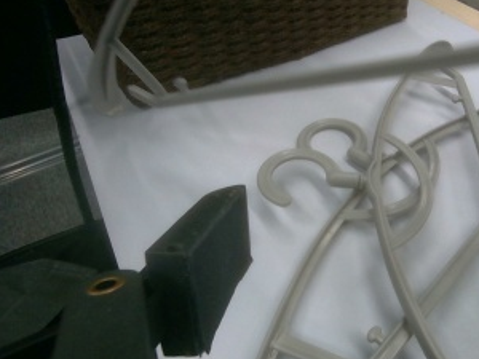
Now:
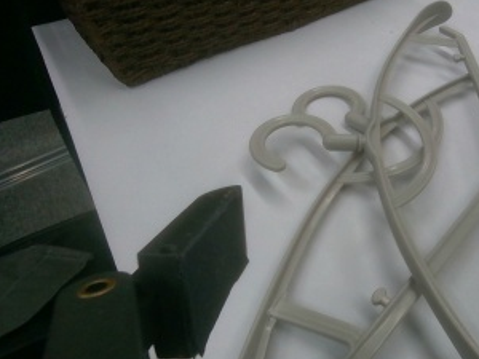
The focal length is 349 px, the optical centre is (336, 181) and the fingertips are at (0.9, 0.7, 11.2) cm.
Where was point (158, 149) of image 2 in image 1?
[168, 173]
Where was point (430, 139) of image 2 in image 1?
[426, 178]
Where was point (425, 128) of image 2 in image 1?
[422, 167]
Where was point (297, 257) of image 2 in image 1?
[299, 292]
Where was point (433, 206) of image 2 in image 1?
[428, 247]
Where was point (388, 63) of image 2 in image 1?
[391, 98]
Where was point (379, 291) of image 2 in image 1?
[374, 329]
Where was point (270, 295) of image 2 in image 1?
[273, 329]
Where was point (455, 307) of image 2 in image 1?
[443, 345]
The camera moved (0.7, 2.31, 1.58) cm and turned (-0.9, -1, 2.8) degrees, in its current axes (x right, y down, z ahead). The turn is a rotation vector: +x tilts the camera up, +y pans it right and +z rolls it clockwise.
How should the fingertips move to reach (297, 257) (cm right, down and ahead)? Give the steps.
In image 1: (299, 292)
Lens distortion: small
Corrected for the turn = (299, 292) rotated by (0.9, 1, -2.8) degrees = (311, 287)
Disparity in y = 287 - 257 = 30 px
Pixels from centre = 287 - 181 = 106 px
Depth = (focal length · move down - pixels from centre · move ahead) / disparity = (349 · 2.31 - 106 · 1.58) / 30 = (806.19 - 167.48) / 30 = 638.71 / 30 = 21.3 cm
Right of the camera = (x - centre x) · depth / focal length = (297 - 336) · 21.3 / 349 = -2.4 cm
Down from the camera = (y - centre y) · depth / focal length = (257 - 181) · 21.3 / 349 = 4.6 cm
From the fingertips = (right, down, depth) - fingertips = (-2.4, 4.6, 21.3) - (0.9, 0.7, 11.2) = (-3.3, 3.9, 10.1) cm
Is that point where the fingertips would close? no
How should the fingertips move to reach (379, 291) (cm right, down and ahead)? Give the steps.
In image 1: (374, 329)
Lens distortion: small
Corrected for the turn = (374, 329) rotated by (0.9, 1, -2.8) degrees = (387, 321)
Disparity in y = 321 - 291 = 30 px
Pixels from centre = 321 - 181 = 140 px
Depth = (focal length · move down - pixels from centre · move ahead) / disparity = (349 · 2.31 - 140 · 1.58) / 30 = (806.19 - 221.2) / 30 = 584.99 / 30 = 19.5 cm
Right of the camera = (x - centre x) · depth / focal length = (379 - 336) · 19.5 / 349 = 2.4 cm
Down from the camera = (y - centre y) · depth / focal length = (291 - 181) · 19.5 / 349 = 6.1 cm
From the fingertips = (right, down, depth) - fingertips = (2.4, 6.1, 19.5) - (0.9, 0.7, 11.2) = (1.5, 5.4, 8.3) cm
Is that point where the fingertips would close? no
